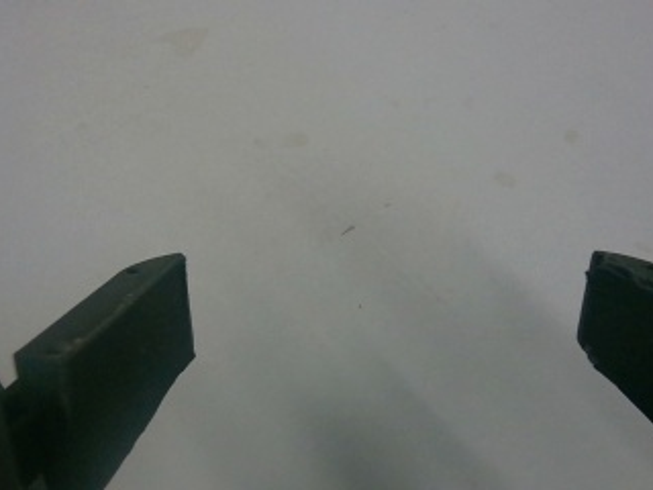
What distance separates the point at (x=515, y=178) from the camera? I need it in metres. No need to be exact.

approximately 0.20m

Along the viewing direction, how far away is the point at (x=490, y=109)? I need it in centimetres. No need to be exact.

approximately 21cm

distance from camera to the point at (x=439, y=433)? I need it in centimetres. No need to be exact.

approximately 15cm

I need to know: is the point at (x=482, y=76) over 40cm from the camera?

no

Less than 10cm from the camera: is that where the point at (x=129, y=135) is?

no

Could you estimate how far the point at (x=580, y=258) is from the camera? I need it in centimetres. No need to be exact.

approximately 18cm

